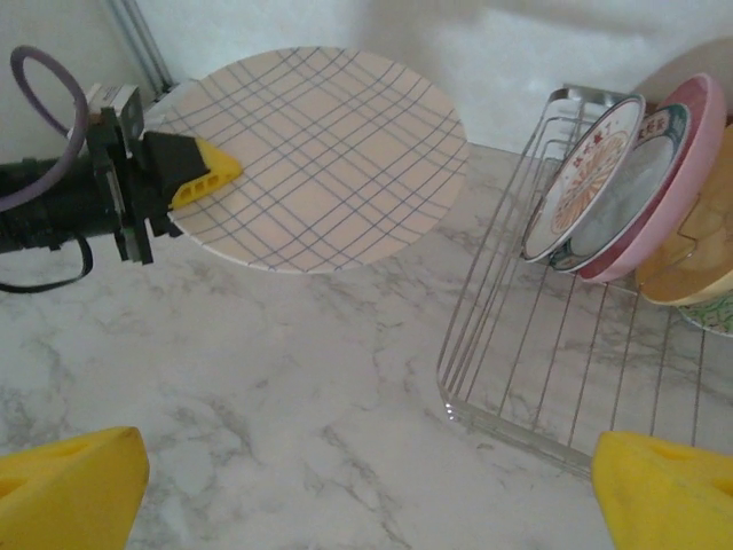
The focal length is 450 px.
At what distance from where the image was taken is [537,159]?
60.7 cm

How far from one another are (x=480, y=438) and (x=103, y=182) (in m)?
0.360

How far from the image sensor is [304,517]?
38.3 cm

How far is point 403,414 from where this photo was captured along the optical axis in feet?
1.399

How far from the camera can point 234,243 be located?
316mm

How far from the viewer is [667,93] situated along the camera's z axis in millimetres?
474

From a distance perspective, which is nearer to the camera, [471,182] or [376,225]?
[376,225]

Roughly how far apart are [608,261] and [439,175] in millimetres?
163

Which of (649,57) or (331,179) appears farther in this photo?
(649,57)

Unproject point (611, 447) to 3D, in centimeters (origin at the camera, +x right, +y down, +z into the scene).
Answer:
(4.8, 3.3, 8.7)

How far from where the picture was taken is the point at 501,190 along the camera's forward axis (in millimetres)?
580

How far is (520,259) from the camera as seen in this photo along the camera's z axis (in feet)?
1.695

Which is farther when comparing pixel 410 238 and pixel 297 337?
pixel 297 337

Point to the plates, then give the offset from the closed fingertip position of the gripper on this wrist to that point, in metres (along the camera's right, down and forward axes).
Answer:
(321, 149), offset (-0.037, -0.142, 0.275)

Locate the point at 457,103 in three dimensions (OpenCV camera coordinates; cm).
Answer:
(12.2, -23.4, 59.9)

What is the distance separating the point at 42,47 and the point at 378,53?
19.88 inches

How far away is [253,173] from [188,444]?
265mm

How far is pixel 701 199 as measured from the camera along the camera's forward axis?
0.423 meters
